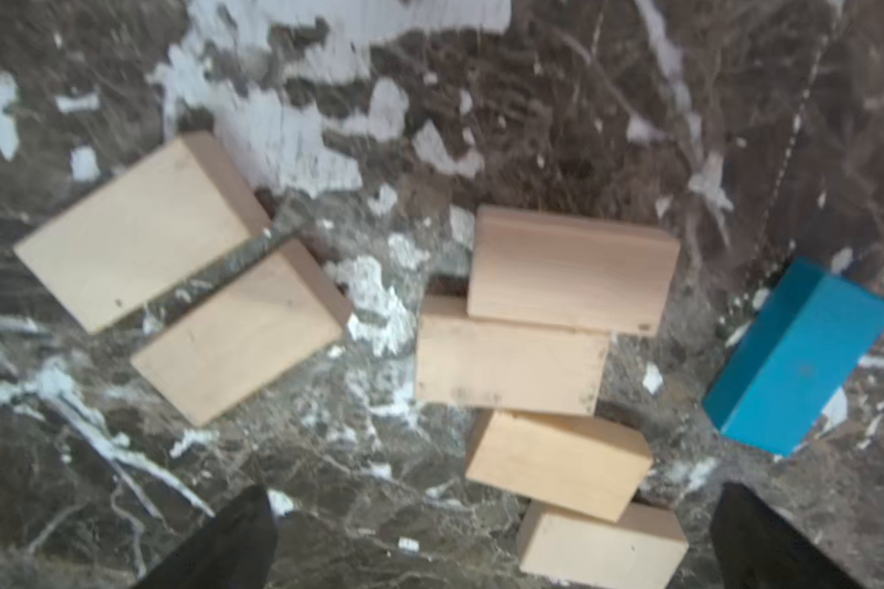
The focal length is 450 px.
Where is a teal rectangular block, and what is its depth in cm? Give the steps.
Pixel: (797, 357)
Endpoints: (739, 442), (847, 280)
Size in the image = sqrt((847 - 739)^2 + (442 - 280)^2) = 195 px
True size ≈ 6.0 cm
Distance from the camera = focal length * true size / size in the image = 450 * 6.0 / 195 = 13.8 cm
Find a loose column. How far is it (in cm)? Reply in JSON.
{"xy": [511, 364], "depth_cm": 14.3}
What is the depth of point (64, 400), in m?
0.157
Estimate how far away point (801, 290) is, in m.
0.142
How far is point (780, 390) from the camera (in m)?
0.149
